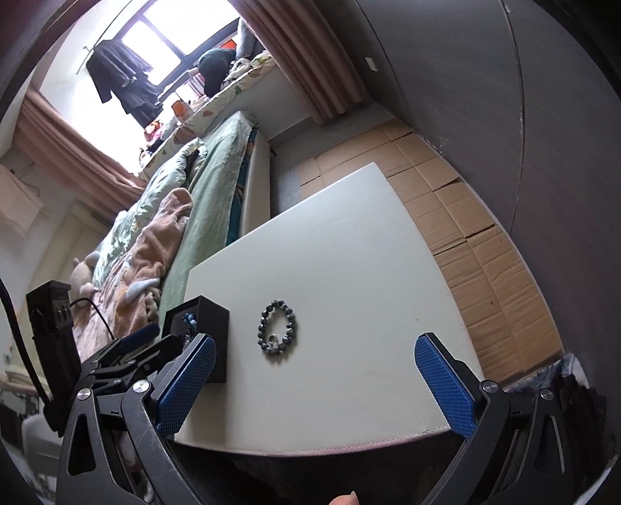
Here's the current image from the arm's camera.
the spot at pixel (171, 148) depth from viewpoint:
1.497 meters.
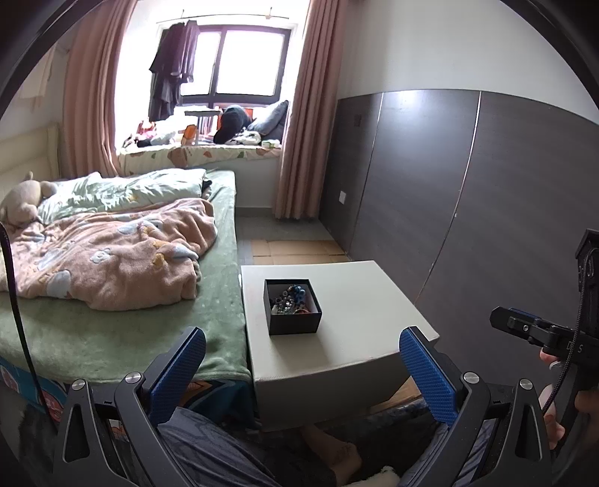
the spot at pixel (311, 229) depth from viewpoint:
2.027 meters.
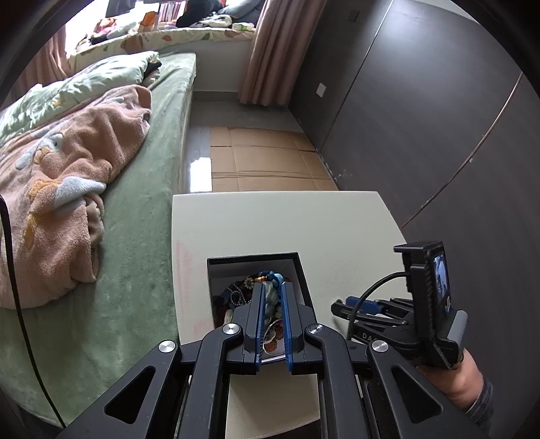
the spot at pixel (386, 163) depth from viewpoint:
0.772 meters.
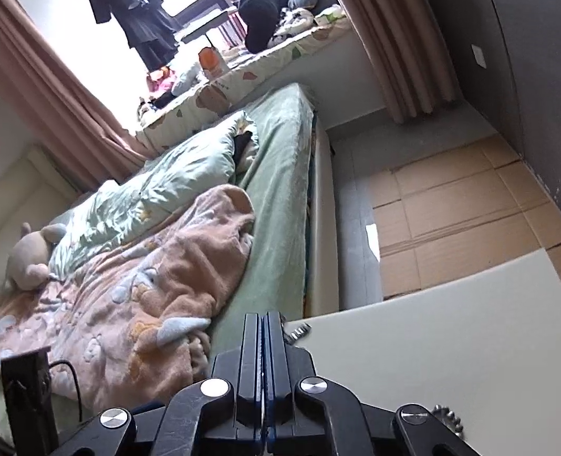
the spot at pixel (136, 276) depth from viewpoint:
0.683 meters.
